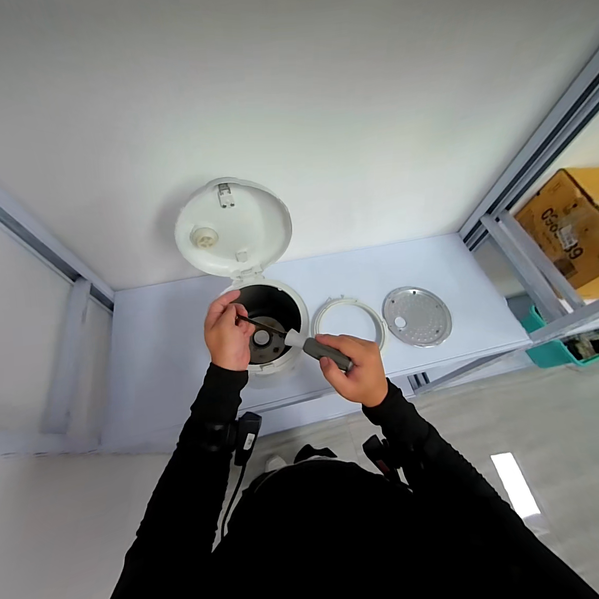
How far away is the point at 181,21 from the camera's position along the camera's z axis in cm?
58.5

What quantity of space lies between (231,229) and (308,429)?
138.6 cm

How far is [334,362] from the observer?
38.6cm

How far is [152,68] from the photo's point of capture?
0.597 m

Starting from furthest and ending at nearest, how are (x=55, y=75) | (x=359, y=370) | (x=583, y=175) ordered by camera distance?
1. (x=583, y=175)
2. (x=55, y=75)
3. (x=359, y=370)

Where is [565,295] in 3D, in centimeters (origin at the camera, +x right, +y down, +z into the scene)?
(69.9, -1.0, 71.3)

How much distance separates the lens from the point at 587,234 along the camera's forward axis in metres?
0.733

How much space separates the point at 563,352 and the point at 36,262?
2.098m

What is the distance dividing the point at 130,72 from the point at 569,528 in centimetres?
251.4

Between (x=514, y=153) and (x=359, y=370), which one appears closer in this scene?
(x=359, y=370)

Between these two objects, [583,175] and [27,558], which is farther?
[583,175]

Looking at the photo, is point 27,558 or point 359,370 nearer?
point 359,370

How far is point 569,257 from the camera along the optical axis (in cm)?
78.9

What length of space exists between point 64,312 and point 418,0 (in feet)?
3.334

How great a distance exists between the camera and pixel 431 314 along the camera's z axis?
780 millimetres

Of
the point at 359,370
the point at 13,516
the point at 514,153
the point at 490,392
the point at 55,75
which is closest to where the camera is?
the point at 359,370

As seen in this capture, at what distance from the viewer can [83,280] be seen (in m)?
0.676

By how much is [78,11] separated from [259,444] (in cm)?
163.5

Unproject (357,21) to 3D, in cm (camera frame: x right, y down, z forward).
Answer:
(13.4, -63.9, 62.4)

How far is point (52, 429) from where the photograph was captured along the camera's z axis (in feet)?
1.687

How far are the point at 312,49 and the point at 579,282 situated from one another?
3.138 feet

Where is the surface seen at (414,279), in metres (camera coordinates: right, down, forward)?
(0.428, -0.075, 1.011)

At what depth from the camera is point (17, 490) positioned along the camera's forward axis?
0.437 metres
